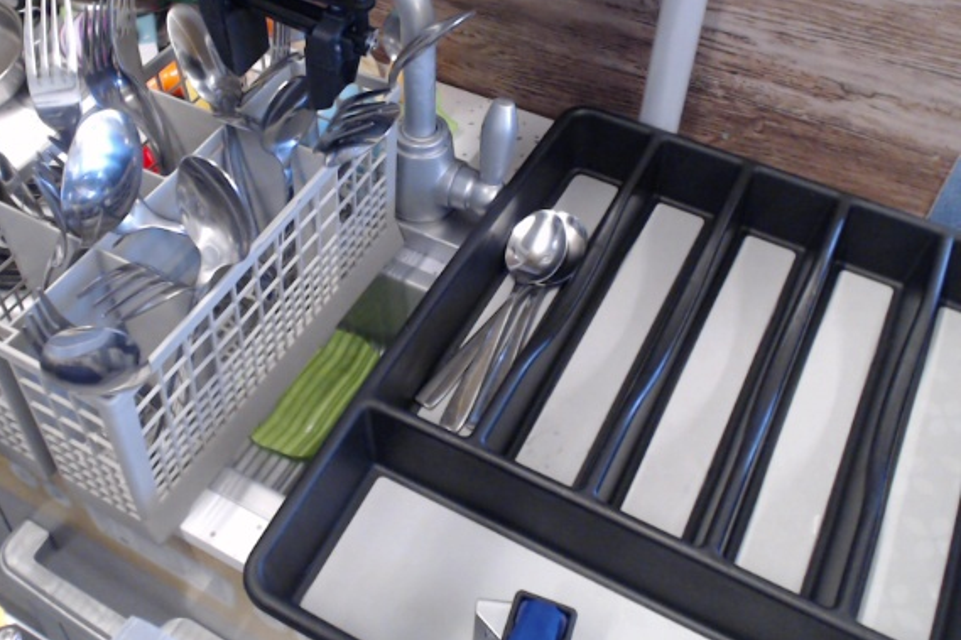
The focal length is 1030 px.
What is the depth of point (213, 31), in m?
0.485
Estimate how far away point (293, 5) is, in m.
0.461
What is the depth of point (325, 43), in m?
0.447
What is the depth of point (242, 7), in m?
0.493
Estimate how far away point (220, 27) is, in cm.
48.0
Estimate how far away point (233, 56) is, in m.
0.499
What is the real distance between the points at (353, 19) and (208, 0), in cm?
7.0
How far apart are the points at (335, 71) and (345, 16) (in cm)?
2.7
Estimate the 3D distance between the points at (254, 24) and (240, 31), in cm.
1.1
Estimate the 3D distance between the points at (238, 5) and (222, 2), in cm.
1.5
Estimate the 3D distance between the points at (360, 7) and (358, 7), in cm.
0.1
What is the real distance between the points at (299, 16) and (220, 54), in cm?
5.9
